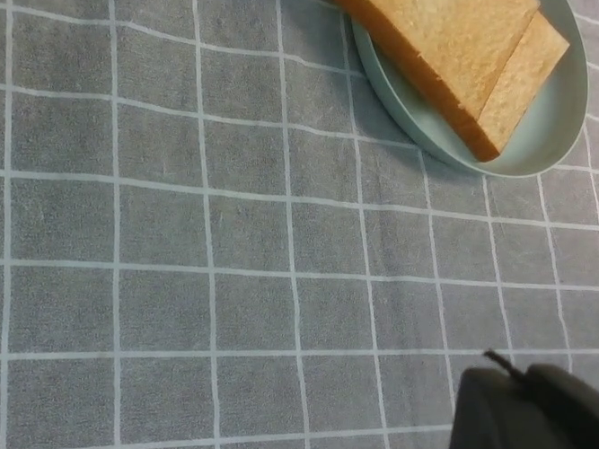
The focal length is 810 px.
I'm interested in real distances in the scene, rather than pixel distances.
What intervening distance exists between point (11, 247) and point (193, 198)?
0.093 metres

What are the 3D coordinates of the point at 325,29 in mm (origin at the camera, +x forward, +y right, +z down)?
(459, 14, -109)

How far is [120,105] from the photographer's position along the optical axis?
0.373m

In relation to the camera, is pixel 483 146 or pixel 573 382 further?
pixel 483 146

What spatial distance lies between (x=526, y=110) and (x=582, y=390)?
434mm

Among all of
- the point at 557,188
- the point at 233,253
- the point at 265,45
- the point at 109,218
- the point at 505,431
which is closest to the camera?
the point at 505,431

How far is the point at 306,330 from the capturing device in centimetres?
40.9

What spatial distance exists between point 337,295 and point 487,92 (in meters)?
0.150

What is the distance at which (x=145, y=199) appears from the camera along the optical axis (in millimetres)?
371

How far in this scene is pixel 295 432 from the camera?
391mm

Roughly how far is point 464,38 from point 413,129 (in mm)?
61

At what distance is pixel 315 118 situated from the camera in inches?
17.44

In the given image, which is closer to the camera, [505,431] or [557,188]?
[505,431]

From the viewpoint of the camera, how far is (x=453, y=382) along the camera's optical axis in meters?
0.459

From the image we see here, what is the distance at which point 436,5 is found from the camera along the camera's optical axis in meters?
0.469

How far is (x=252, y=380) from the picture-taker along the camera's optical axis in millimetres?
384

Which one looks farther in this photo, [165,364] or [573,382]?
[165,364]

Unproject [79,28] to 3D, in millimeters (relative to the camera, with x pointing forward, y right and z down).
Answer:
(373, -103, -93)

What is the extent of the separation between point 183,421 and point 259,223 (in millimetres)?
106

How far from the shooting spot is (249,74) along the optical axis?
42.4 cm

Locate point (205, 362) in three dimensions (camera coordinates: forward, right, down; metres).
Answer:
(0.371, -0.043, 0.064)

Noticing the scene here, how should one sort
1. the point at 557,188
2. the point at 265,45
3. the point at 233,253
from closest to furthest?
the point at 233,253, the point at 265,45, the point at 557,188

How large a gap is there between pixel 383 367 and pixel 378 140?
0.127 meters
